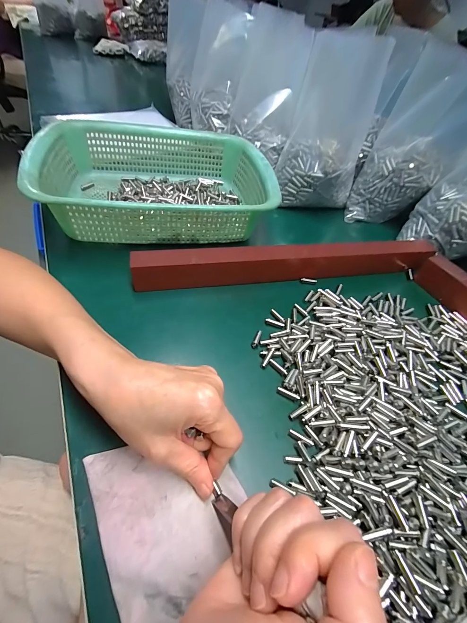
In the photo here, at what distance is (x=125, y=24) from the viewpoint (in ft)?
3.453

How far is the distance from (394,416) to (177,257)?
260mm

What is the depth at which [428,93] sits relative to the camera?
1.216 ft

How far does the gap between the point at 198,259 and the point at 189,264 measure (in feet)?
0.041

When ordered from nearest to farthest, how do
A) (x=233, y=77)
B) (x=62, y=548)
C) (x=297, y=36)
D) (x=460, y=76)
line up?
(x=62, y=548)
(x=460, y=76)
(x=297, y=36)
(x=233, y=77)

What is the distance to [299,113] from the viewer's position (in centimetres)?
46.1

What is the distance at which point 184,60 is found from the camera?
0.602m

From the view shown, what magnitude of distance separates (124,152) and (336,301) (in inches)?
15.60

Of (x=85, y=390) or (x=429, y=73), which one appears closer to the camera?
(x=85, y=390)

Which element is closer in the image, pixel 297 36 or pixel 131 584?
pixel 131 584

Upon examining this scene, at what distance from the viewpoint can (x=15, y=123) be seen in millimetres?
1816

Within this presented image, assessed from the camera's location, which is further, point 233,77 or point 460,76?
point 233,77

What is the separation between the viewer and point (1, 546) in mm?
269

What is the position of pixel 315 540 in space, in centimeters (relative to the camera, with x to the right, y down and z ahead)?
(3.3, 9.2, 11.0)

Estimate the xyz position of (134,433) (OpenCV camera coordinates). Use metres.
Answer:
(-0.062, 0.077, 0.172)

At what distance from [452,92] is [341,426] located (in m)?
0.424

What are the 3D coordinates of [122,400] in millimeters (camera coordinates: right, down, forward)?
(-70, 56, 173)

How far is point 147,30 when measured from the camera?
1088 millimetres

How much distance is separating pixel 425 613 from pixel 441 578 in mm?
22

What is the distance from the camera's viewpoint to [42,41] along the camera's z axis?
113.9 cm

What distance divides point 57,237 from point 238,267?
226 millimetres

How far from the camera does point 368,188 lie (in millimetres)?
450

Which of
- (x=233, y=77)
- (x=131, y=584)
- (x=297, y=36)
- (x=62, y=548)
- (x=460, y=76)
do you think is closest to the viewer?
(x=131, y=584)
